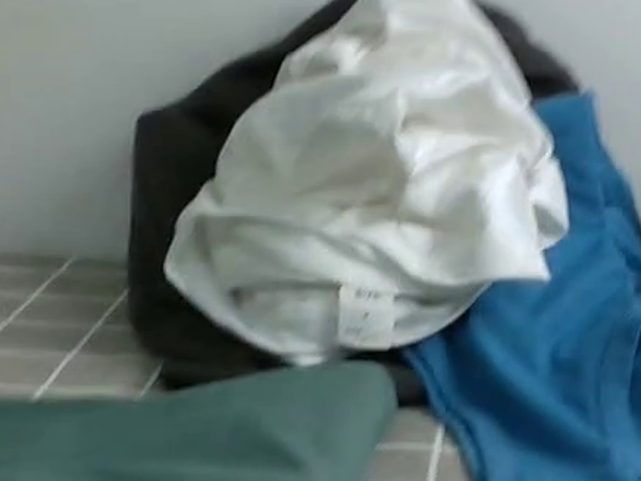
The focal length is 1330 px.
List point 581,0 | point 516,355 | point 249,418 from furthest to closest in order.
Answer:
point 581,0 → point 516,355 → point 249,418

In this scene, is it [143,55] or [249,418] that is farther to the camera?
[143,55]

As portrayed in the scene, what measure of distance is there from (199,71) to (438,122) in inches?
8.66

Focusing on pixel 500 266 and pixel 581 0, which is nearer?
pixel 500 266

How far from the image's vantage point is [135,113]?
2.688ft

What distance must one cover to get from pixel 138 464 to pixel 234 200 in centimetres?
20.8

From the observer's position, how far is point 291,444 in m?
0.498

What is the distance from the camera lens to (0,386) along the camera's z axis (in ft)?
2.173

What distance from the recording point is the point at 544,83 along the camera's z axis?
721mm

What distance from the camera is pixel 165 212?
0.719m

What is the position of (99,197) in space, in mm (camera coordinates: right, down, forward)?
(-135, -26, 841)

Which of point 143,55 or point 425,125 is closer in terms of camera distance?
point 425,125

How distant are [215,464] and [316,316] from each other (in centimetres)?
14.0

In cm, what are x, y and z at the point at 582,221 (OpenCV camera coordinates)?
(13.1, -1.0, 66.0)

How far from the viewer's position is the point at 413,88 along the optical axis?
62.2 cm

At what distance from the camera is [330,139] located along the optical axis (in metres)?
0.644

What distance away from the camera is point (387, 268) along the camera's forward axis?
24.40 inches

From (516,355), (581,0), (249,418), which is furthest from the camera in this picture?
(581,0)

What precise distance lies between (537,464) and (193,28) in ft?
1.170

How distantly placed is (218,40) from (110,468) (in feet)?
1.245

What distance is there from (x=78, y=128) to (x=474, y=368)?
1.080 feet

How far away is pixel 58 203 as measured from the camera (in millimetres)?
848

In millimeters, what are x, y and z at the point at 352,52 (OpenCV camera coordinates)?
(16, -93, 664)
